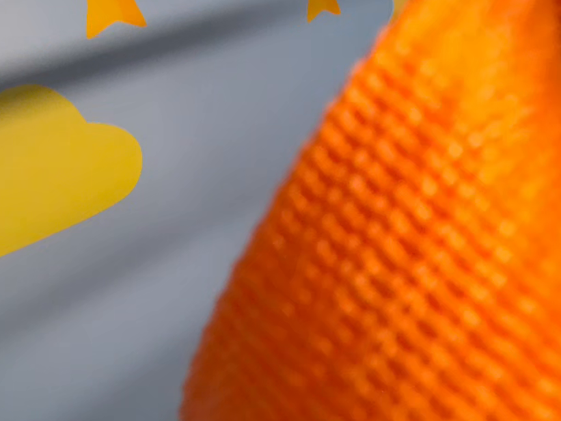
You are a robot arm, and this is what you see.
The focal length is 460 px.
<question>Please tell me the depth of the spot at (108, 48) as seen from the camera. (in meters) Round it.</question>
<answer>0.39 meters</answer>
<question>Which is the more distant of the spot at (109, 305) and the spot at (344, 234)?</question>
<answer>the spot at (109, 305)</answer>
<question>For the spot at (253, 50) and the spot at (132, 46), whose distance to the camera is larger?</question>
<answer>the spot at (253, 50)</answer>
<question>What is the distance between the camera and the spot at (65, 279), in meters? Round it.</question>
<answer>0.37 meters</answer>
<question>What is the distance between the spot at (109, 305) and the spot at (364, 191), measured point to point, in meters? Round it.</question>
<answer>0.39 meters</answer>
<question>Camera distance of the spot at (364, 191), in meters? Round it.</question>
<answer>0.05 meters</answer>
